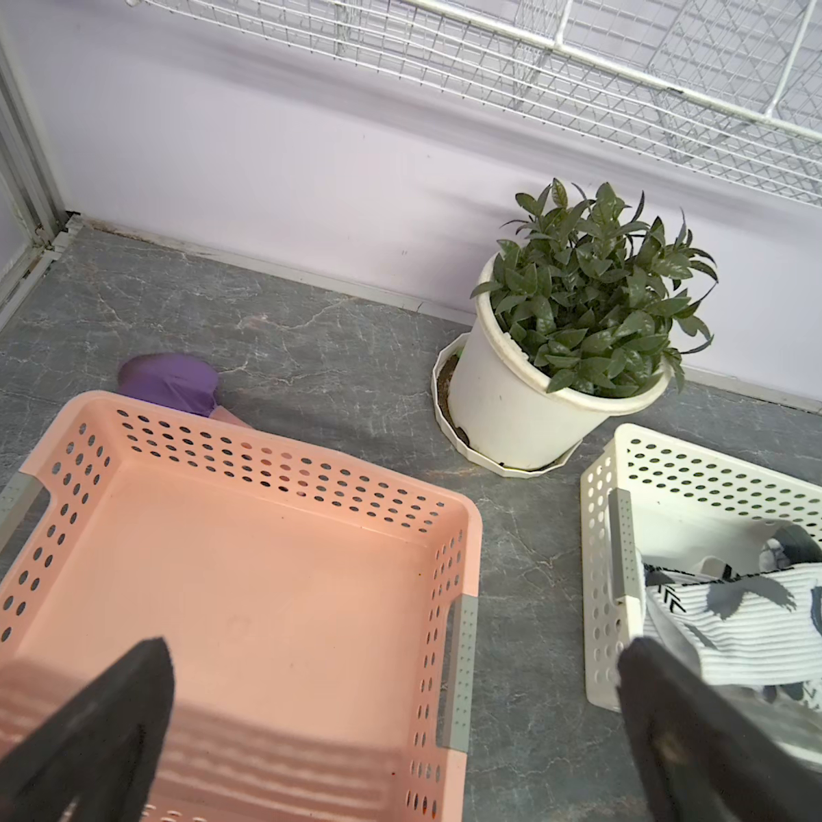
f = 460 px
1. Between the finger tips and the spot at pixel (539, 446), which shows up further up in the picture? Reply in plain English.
In the picture, the spot at pixel (539, 446) appears further up.
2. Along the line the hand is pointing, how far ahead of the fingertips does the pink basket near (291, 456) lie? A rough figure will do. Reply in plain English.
The forward offset of the pink basket near (291, 456) from the gripper's fingertips along the gripper's axis is 23 centimetres.
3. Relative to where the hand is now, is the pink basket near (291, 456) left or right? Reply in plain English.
Compared with the jaws, the pink basket near (291, 456) is off to the left.
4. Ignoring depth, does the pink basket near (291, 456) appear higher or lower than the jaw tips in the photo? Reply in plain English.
In the photo, the pink basket near (291, 456) appears higher than the jaw tips.
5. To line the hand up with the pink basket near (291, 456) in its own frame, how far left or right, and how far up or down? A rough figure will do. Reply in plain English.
In gripper coordinates, pointing the fingers straight at the pink basket near (291, 456) calls for a shift of 7 centimetres left and 10 centimetres down.
